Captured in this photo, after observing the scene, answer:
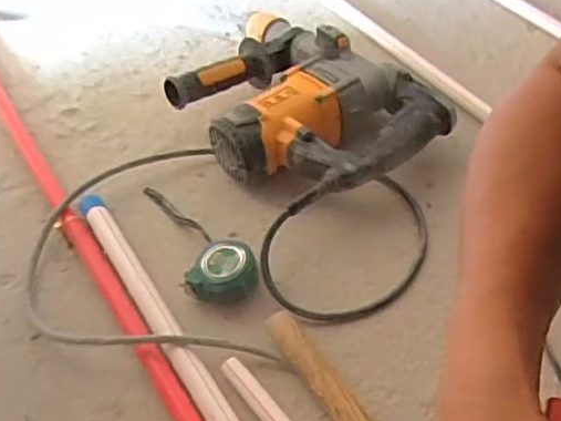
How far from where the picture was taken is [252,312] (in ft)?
2.150

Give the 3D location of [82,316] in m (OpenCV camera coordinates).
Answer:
(-0.202, 0.110, 0.681)

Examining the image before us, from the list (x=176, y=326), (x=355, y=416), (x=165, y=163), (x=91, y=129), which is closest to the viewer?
(x=355, y=416)

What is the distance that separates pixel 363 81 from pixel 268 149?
0.147 meters

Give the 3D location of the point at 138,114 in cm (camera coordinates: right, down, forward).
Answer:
(-18.9, -12.6, 92.8)

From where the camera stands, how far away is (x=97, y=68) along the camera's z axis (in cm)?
101.9

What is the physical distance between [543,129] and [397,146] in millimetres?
376

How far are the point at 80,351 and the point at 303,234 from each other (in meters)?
0.261

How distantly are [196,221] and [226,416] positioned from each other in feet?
0.807

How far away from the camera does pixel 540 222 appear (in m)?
0.335

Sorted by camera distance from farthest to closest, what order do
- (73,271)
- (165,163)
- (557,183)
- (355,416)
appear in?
(165,163) → (73,271) → (355,416) → (557,183)

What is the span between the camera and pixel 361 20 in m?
1.013

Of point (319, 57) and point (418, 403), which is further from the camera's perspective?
point (319, 57)

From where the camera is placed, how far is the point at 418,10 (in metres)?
1.042

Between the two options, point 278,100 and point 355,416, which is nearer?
point 355,416

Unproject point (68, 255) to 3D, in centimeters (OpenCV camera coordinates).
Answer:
(-23.5, 5.2, 75.0)

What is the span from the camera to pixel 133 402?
2.003ft

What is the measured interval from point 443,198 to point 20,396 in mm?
492

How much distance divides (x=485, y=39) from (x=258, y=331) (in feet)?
1.970

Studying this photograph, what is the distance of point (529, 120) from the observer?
14.04 inches

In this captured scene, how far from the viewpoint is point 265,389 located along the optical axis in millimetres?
592

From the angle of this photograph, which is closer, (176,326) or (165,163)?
(176,326)

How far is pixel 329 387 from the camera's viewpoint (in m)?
0.570
